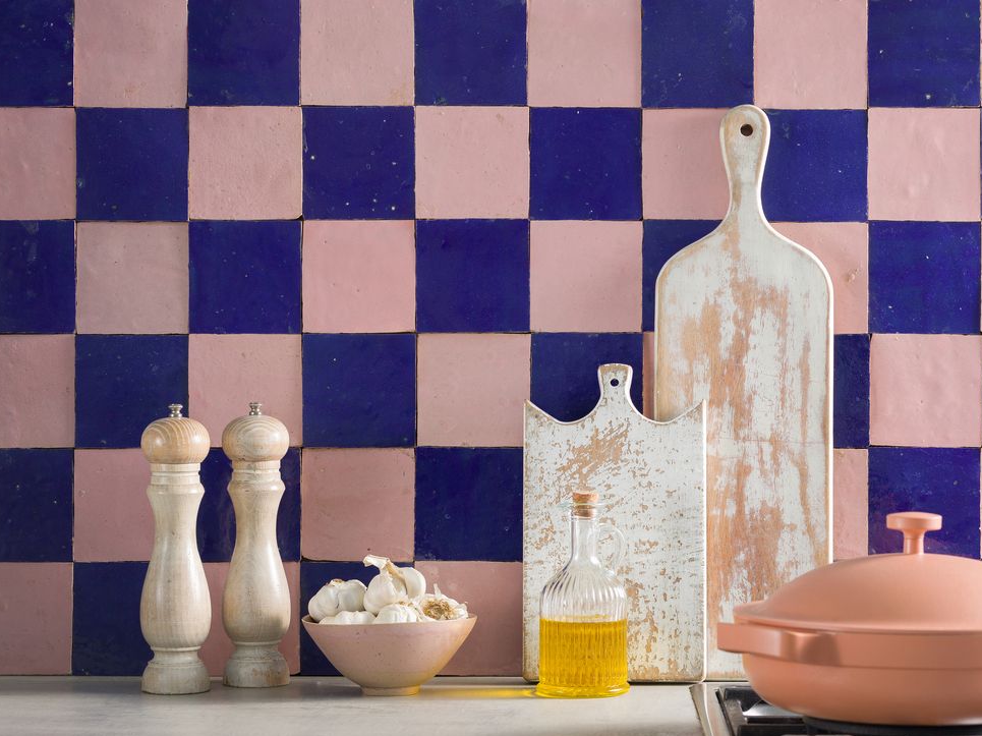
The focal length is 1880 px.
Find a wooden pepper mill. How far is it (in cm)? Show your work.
Position in the image: (174, 558)
Opposite edges: (174, 691), (177, 404)
Apparent size = sqrt((177 - 174)^2 + (691 - 404)^2) = 287 px
Physical size: about 23.9 cm
Depth = focal length * physical size / apparent size = 1880 * 23.9 / 287 = 156.6 cm
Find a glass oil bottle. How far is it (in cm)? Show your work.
Position in the image: (586, 614)
Opposite edges: (580, 695), (591, 492)
Apparent size = sqrt((591 - 580)^2 + (695 - 492)^2) = 203 px
Physical size: about 16.9 cm
Depth = focal length * physical size / apparent size = 1880 * 16.9 / 203 = 156.5 cm
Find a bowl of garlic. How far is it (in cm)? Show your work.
Position in the image: (387, 628)
Opposite edges: (302, 618), (466, 637)
Apparent size = sqrt((466 - 302)^2 + (637 - 618)^2) = 165 px
Physical size: about 13.6 cm
Depth = focal length * physical size / apparent size = 1880 * 13.6 / 165 = 155.0 cm
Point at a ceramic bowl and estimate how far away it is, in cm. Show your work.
Position in the image: (391, 653)
Opposite edges: (324, 654), (458, 648)
Apparent size = sqrt((458 - 324)^2 + (654 - 648)^2) = 134 px
Physical size: about 11.0 cm
Depth = focal length * physical size / apparent size = 1880 * 11.0 / 134 = 154.3 cm
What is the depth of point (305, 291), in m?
1.68
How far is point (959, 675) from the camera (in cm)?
130.3
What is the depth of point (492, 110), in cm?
167.8
